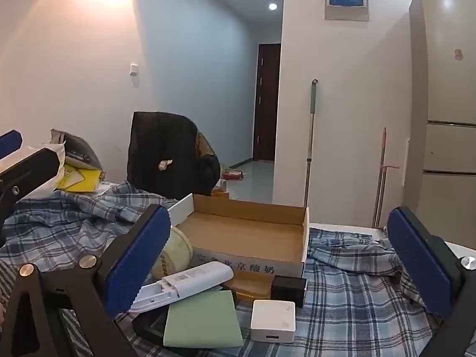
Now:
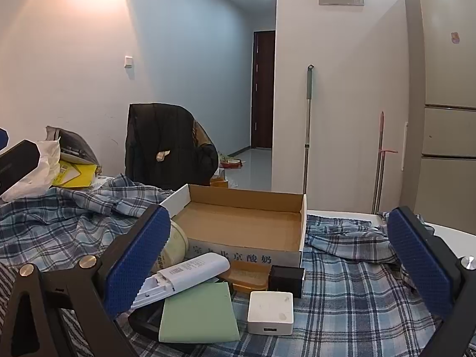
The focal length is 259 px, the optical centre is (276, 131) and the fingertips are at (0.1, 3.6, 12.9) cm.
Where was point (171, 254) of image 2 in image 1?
[176, 261]
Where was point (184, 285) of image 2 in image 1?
[188, 292]
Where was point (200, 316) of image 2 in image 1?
[204, 322]
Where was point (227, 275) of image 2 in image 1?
[231, 284]
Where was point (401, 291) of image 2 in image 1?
[400, 302]
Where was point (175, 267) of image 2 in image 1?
[180, 275]
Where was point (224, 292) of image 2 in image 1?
[228, 300]
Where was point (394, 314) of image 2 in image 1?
[393, 325]
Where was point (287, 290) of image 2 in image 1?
[290, 299]
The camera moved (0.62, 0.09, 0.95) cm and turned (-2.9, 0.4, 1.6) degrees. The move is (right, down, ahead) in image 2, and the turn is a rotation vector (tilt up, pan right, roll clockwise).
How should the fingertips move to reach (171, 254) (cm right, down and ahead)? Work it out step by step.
In image 1: (176, 261)
Lens distortion: too large to triangulate
Estimated depth ≈ 26.4 cm
Right of the camera ≈ -12.5 cm
Down from the camera ≈ 14.5 cm
From the fingertips = (right, down, depth) − fingertips = (-12.5, 14.5, 26.4) − (0.1, 3.6, 12.9) = (-12.6, 10.9, 13.5) cm
Would the fingertips close on that exact spot? no
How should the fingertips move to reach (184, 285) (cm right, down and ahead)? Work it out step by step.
In image 1: (188, 292)
Lens distortion: too large to triangulate
Estimated depth ≈ 22.4 cm
Right of the camera ≈ -9.7 cm
Down from the camera ≈ 16.2 cm
From the fingertips = (right, down, depth) − fingertips = (-9.7, 16.2, 22.4) − (0.1, 3.6, 12.9) = (-9.8, 12.6, 9.5) cm
Would the fingertips close on that exact spot? no
